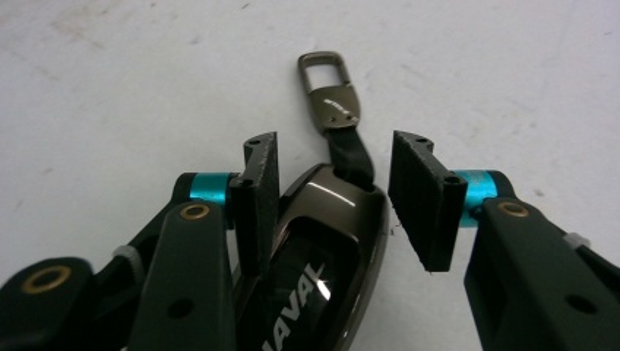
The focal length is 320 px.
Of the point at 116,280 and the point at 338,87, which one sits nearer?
the point at 116,280

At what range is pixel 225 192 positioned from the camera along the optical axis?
0.081 meters

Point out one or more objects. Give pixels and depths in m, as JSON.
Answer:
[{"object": "dark car key fob", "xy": [322, 256], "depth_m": 0.089}]

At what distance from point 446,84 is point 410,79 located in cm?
1.8

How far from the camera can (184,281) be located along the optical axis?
53mm

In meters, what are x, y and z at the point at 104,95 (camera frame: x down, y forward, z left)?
(-0.033, 0.131, 0.085)

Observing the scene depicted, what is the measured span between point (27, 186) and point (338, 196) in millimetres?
113

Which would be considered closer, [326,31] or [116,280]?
[116,280]

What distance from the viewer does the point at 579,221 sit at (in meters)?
0.127

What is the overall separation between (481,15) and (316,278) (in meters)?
0.167

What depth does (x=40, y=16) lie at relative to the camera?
0.475 ft

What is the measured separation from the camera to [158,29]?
147mm

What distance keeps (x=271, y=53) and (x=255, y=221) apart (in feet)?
0.322

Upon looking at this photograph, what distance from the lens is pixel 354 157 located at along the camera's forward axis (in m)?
0.110

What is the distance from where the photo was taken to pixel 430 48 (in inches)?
6.16

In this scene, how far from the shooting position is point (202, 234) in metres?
0.064

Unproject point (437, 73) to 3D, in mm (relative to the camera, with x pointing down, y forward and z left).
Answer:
(-48, 151, -61)

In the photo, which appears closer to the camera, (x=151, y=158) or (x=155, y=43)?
(x=151, y=158)
